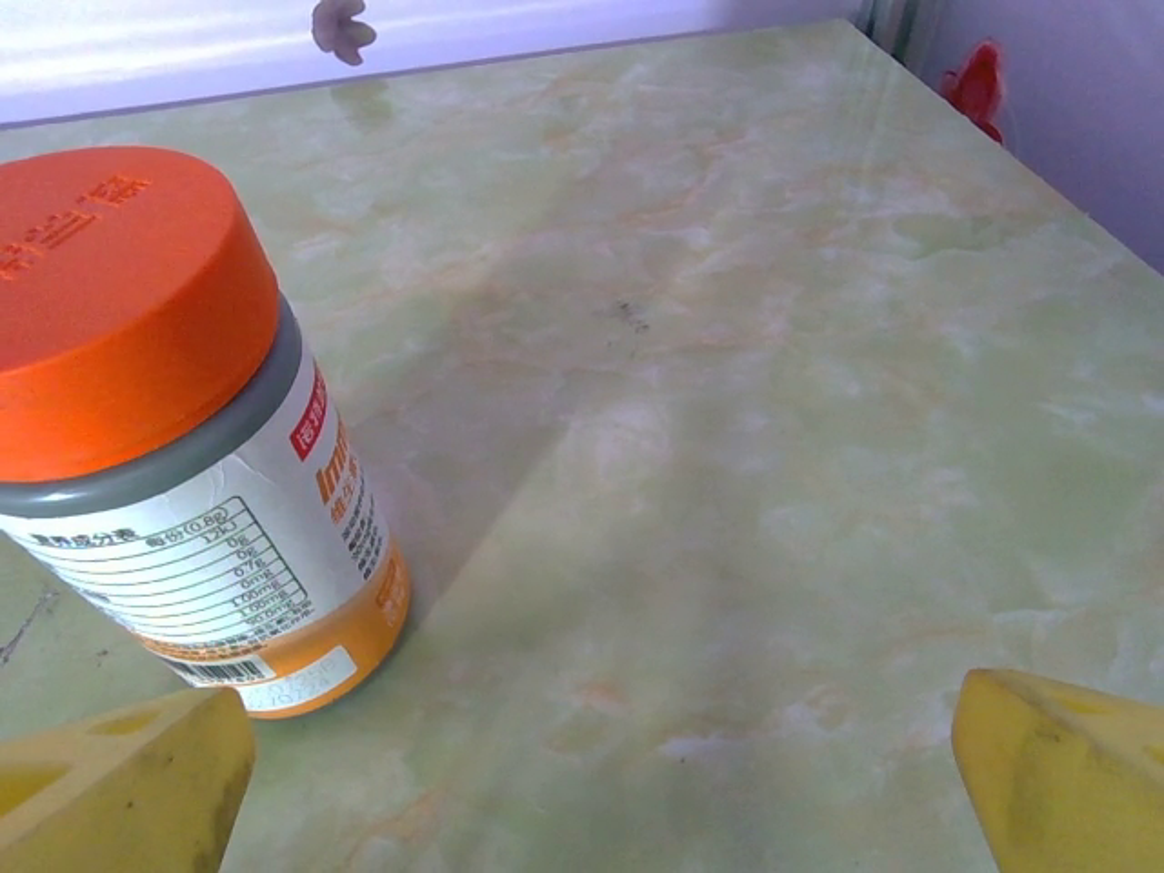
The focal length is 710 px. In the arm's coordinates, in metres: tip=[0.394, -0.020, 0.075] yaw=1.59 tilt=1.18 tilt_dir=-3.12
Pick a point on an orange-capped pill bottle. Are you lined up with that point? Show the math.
Orange-capped pill bottle: pixel (173, 419)
Spot straight below the gripper: (613, 840)
Error right in the image ≈ -0.053 m
Error up in the image ≈ 0.028 m
Image right, in the arm's axes = (cos(yaw), sin(yaw)) = (cos(1.59), sin(1.59)) = (-0.019, 1.000)
Image up, in the arm's axes = (-sin(yaw), cos(yaw)) = (-1.000, -0.019)
Move = error right × image right + error up × image up = -0.053 × (-0.019, 1.000) + 0.028 × (-1.000, -0.019) = (-0.027, -0.054) m
Target = tip + move = (0.394, -0.020) + (-0.027, -0.054) = (0.367, -0.074) m
Distance to move = √((-0.027)² + (-0.054)²) = 0.060 m
Lined up (within 0.02 m)? 0.060 ≥ 0.02, so no
